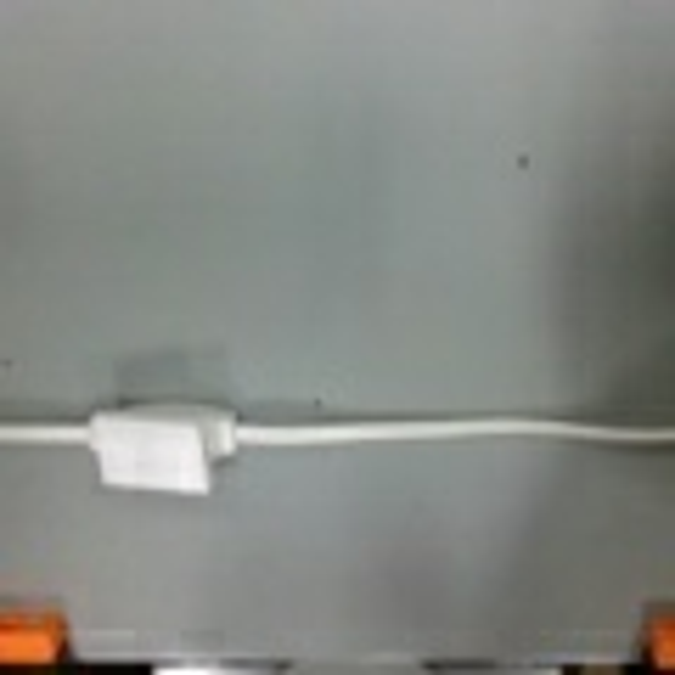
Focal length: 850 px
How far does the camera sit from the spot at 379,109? 301 mm
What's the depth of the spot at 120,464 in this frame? 329 mm
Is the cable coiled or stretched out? The cable is stretched out across the surface.
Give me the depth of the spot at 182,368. 339 mm
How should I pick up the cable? Grip it gently, without yanking or kinking it.
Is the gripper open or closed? The gripper looks open, with its orange tips wide apart.
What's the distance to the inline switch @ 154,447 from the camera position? 326 mm
